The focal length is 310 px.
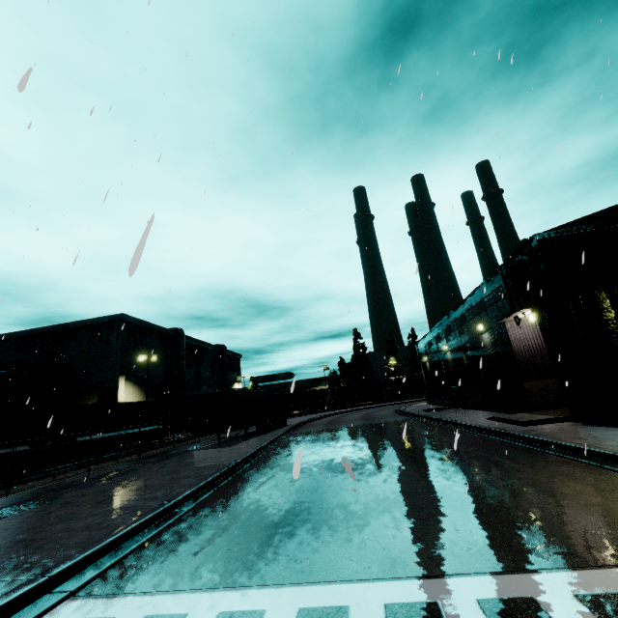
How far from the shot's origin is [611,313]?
12.2 meters

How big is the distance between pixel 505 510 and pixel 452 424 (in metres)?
13.9

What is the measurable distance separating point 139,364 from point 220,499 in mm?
38727

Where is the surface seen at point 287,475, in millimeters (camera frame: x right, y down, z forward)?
(-779, 5976, 11086)

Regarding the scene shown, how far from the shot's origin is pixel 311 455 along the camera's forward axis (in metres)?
14.6

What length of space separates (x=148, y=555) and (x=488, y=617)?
228 inches

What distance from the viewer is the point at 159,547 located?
245 inches

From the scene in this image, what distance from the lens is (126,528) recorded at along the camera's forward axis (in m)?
6.67

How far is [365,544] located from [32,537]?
750 centimetres

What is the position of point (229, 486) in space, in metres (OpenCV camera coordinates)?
(-2.73, 6.07, 10.59)

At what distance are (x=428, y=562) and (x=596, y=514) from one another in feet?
10.8

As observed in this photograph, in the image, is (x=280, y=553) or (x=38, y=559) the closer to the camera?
(x=280, y=553)

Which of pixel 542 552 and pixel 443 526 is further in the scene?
pixel 443 526

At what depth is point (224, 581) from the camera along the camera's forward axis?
464 cm

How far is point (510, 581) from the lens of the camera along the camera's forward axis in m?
3.84

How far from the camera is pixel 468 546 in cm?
478

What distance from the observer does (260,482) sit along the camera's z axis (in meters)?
10.6

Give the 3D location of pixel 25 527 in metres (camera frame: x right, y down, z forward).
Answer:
(-7.15, 5.52, 7.79)

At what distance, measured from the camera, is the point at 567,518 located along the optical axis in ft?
17.3

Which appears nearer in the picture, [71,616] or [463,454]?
[71,616]

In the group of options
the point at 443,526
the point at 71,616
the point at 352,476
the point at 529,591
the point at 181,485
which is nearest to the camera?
the point at 529,591

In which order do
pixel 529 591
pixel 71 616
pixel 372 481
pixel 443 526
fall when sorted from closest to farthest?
pixel 529 591
pixel 71 616
pixel 443 526
pixel 372 481

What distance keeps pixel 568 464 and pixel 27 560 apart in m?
12.3
